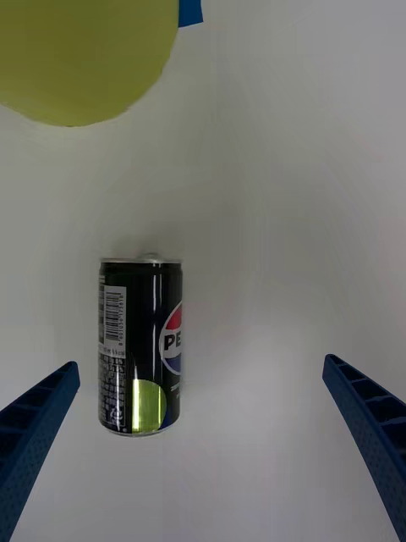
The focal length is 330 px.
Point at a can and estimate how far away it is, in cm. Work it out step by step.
Pixel: (139, 345)
Edge pixels: (140, 258), (140, 435)
Apparent span = 435 − 258 = 177 px
Physical span ≈ 10.2 cm
Depth = focal length × physical span / apparent span = 330 × 10.2 / 177 = 19.0 cm
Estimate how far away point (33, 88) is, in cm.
18.2
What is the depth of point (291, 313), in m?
0.230
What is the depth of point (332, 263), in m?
0.226
